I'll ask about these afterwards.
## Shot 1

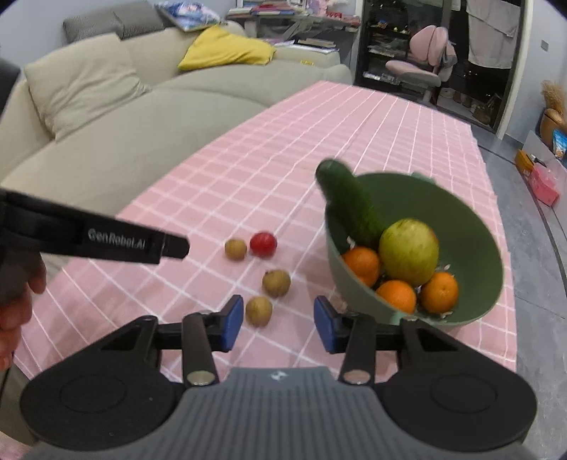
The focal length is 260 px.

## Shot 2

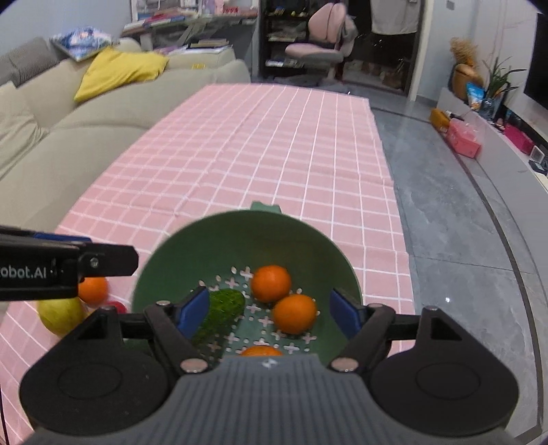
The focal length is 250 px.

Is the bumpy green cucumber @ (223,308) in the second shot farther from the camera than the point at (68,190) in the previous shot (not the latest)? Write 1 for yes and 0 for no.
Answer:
0
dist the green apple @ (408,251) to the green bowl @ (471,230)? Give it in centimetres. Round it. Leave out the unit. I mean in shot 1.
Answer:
11
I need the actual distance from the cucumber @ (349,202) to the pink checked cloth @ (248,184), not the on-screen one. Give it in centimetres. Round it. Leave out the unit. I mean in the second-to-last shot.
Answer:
22
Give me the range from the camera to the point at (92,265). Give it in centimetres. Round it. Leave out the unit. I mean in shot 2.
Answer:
11
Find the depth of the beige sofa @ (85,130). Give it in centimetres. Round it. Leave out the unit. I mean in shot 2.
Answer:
62
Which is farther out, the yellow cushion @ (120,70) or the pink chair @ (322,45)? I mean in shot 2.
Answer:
pink chair
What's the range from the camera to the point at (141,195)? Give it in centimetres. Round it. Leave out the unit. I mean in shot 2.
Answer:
40
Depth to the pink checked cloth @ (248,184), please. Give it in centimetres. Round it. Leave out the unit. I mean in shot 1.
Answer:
40
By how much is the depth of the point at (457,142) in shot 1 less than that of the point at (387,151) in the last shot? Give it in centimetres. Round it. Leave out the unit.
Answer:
78
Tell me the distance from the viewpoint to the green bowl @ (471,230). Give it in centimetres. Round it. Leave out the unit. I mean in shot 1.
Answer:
25
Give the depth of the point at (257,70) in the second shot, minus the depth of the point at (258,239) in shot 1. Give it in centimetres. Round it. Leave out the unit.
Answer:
192
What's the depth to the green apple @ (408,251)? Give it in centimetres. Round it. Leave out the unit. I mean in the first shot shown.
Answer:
22
